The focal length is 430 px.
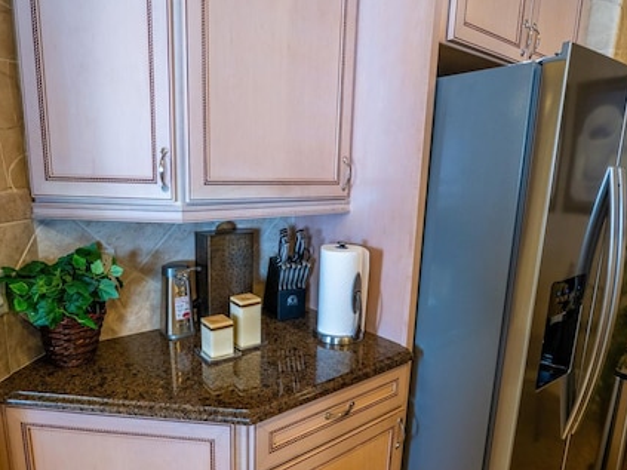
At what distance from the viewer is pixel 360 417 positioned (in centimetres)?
128

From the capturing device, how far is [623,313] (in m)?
1.75

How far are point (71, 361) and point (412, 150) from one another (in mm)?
1159

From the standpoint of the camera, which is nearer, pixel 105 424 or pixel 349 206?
pixel 105 424

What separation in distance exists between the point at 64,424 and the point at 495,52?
1.64m

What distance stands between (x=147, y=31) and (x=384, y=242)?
91 centimetres

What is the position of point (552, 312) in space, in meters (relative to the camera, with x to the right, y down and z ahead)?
(0.67, 0.22, 1.25)

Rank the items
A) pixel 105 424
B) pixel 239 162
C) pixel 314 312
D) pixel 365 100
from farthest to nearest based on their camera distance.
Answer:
pixel 314 312 → pixel 365 100 → pixel 239 162 → pixel 105 424

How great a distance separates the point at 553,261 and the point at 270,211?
0.79m

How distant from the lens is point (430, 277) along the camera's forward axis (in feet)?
4.59

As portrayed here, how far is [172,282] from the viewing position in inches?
53.6

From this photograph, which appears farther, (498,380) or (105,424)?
(498,380)

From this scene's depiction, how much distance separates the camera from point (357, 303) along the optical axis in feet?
4.61

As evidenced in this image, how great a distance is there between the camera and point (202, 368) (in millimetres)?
1206

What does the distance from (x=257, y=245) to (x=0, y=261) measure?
877mm

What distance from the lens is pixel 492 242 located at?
1246 mm

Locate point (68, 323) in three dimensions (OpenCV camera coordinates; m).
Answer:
(-0.66, 0.24, 1.10)

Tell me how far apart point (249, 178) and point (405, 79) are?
21.7 inches

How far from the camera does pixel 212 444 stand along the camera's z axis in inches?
40.2

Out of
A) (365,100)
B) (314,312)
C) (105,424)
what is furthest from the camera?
(314,312)

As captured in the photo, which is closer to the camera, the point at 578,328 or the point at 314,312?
the point at 578,328

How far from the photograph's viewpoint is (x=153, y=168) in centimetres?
109

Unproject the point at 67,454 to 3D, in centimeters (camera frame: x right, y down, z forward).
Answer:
(-64, 57, 103)
